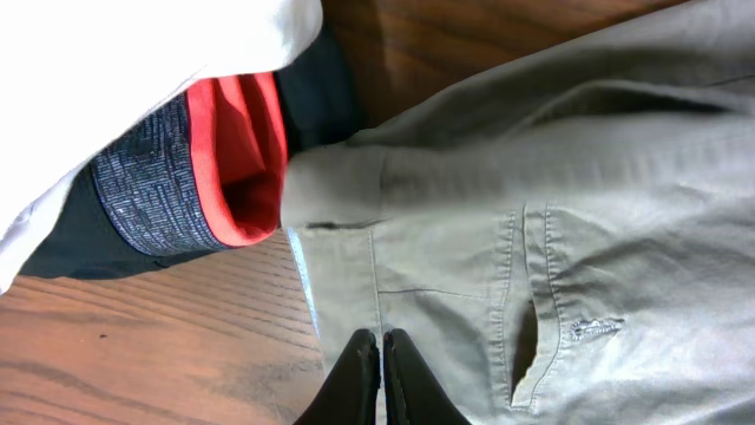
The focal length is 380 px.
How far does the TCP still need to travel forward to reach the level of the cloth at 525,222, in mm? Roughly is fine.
123 millimeters

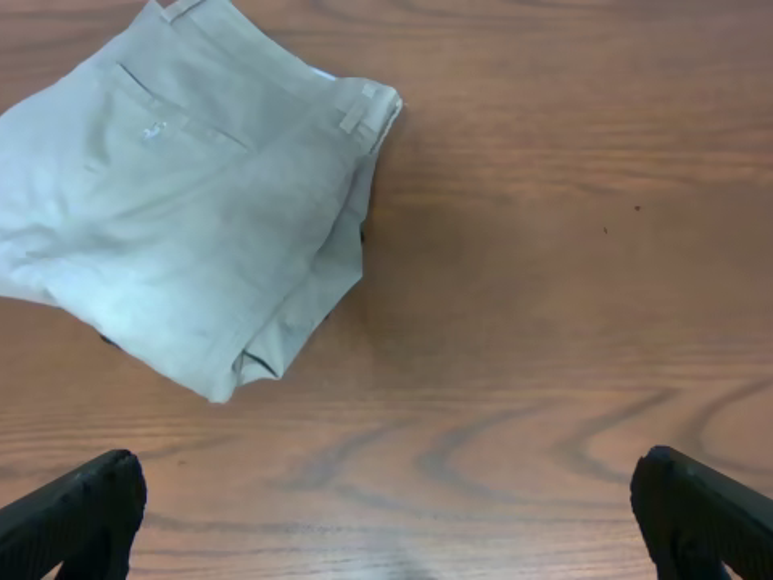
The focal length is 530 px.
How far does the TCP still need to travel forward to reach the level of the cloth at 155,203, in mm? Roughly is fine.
261 millimeters

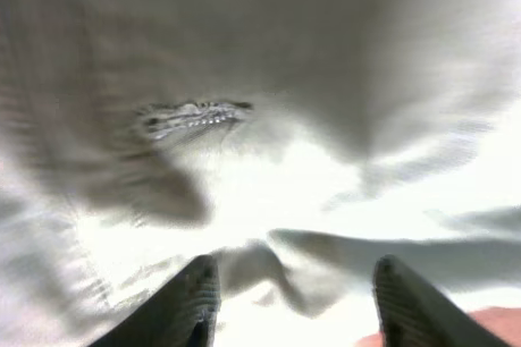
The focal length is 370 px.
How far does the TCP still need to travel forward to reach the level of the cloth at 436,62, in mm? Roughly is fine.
52 millimeters

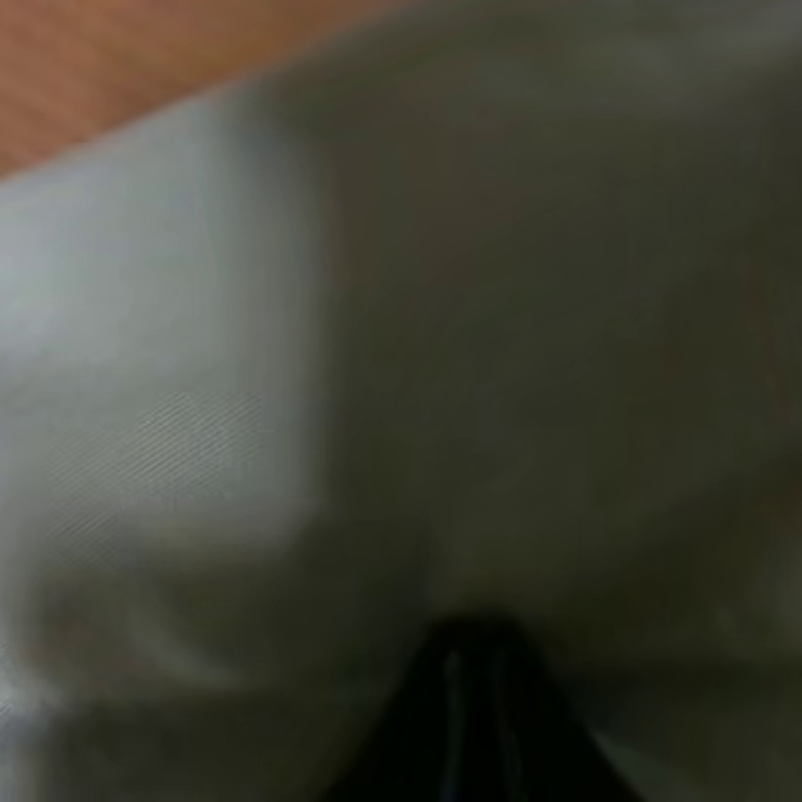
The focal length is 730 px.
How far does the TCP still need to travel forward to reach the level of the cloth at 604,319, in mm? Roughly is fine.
22 millimeters

